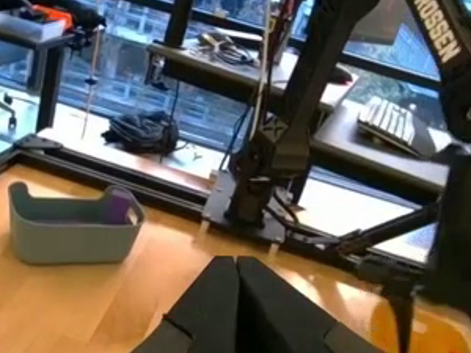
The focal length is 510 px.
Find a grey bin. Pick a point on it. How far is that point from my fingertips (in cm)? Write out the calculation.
Where the fingertips would meet: pixel (235, 280), depth ≈ 11.0 cm
Grey bin: pixel (66, 231), depth ≈ 56.5 cm
Forward = object depth − fingertip depth = 56.5 − 11.0 = 45.5 cm
Right of the fingertips ≈ -14.6 cm
Down from the fingertips ≈ 2.5 cm
Straight-line distance = √(forward² + right² + down²) = √(45.5² + (-14.6)² + 2.5²) = 47.9 cm
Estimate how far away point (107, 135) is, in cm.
320.4
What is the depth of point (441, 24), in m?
0.517
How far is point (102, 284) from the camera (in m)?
0.580
